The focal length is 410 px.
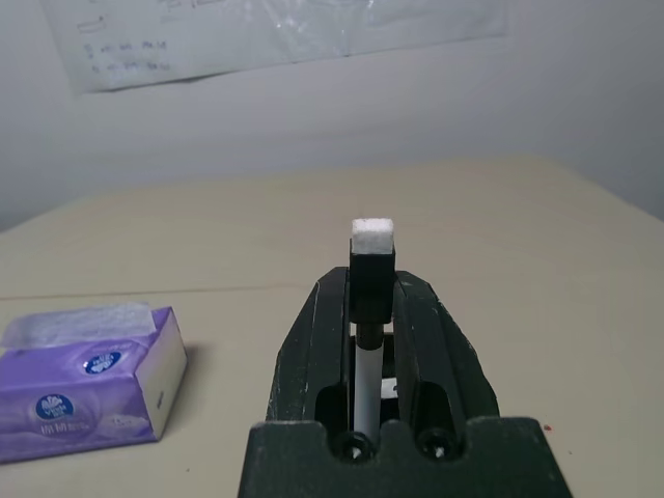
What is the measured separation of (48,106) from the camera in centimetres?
135.9

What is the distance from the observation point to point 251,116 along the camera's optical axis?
4.289 feet

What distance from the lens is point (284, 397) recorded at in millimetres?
77

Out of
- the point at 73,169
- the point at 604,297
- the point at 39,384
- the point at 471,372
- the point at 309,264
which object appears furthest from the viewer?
the point at 73,169

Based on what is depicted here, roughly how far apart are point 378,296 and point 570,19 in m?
1.387

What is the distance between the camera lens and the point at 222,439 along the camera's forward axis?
0.971 ft

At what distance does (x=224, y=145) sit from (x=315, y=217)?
750mm

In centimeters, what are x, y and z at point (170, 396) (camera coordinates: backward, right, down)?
(-33.2, -12.7, 12.0)

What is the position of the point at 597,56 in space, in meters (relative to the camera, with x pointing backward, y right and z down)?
(-1.181, 0.779, -0.557)

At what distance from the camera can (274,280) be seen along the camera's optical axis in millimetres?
524

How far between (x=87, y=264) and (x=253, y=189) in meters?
0.426

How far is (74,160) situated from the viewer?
4.674ft

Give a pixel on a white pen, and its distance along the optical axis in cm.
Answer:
(366, 372), 13.3 cm

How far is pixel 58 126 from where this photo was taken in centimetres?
138.2

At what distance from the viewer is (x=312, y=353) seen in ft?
0.289

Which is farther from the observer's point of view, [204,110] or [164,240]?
[204,110]

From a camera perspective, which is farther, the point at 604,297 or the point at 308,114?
the point at 308,114

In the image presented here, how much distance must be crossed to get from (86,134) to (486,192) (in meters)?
1.307
